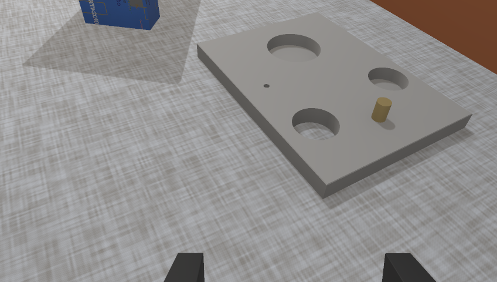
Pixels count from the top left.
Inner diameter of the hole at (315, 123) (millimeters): 36
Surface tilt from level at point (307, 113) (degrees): 90
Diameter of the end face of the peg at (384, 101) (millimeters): 11
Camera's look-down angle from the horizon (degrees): 45
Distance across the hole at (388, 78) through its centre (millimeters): 34
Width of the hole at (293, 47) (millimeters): 51
